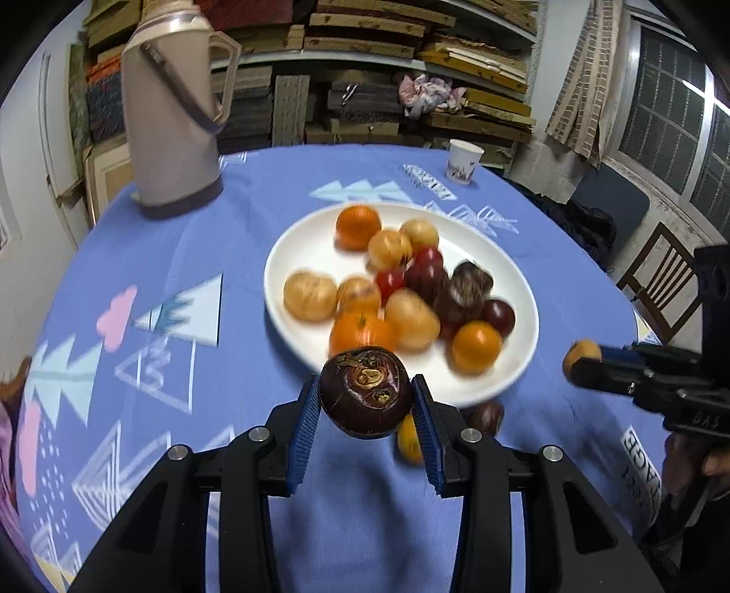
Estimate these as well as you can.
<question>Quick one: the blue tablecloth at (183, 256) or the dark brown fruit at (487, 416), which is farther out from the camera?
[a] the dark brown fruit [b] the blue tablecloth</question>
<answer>[b] the blue tablecloth</answer>
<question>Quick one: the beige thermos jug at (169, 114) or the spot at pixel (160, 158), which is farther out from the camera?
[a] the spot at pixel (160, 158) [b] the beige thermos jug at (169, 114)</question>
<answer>[a] the spot at pixel (160, 158)</answer>
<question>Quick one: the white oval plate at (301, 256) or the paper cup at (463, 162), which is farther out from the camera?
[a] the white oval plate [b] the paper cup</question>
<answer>[b] the paper cup</answer>
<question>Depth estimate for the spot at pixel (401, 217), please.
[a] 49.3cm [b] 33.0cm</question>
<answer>[b] 33.0cm</answer>
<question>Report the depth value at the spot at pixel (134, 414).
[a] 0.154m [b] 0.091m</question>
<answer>[a] 0.154m</answer>
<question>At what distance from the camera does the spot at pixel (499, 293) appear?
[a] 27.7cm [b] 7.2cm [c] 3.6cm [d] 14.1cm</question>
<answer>[a] 27.7cm</answer>
